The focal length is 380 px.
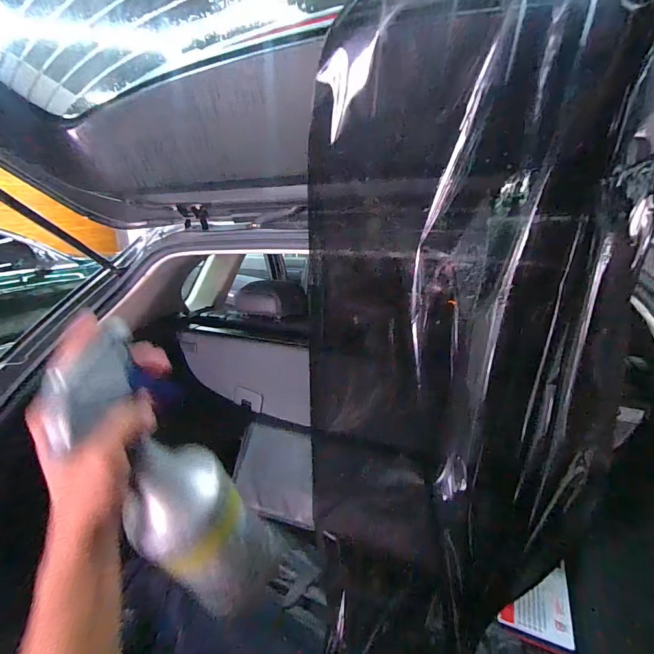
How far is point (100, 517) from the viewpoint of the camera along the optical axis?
264 mm

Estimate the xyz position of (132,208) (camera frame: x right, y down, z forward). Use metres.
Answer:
(-0.458, -0.278, 0.882)

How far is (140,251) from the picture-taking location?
0.97 meters

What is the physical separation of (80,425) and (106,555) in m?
0.11

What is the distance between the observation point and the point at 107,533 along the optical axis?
0.901ft

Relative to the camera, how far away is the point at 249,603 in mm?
370

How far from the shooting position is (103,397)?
0.27 meters

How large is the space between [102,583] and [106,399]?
14.0cm

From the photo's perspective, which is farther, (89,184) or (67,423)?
(89,184)

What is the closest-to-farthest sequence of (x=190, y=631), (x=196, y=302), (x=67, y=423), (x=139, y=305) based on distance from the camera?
(x=67, y=423)
(x=190, y=631)
(x=139, y=305)
(x=196, y=302)

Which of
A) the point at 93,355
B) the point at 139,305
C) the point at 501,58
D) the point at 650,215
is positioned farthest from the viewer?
the point at 139,305

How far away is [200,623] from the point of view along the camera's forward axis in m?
0.35

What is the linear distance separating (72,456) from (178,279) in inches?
34.63

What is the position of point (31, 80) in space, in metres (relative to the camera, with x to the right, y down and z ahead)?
(-0.489, -0.409, 0.622)

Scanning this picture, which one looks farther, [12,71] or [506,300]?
[12,71]

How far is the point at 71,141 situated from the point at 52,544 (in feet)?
2.48

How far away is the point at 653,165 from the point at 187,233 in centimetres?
91.5

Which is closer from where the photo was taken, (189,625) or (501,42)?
(501,42)

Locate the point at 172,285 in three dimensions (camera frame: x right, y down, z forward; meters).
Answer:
(-0.429, -0.116, 1.046)

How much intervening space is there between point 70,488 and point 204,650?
21.4 cm

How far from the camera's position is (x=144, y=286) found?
2.979 feet

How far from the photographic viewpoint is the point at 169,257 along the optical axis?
910mm

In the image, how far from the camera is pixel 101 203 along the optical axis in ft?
2.86
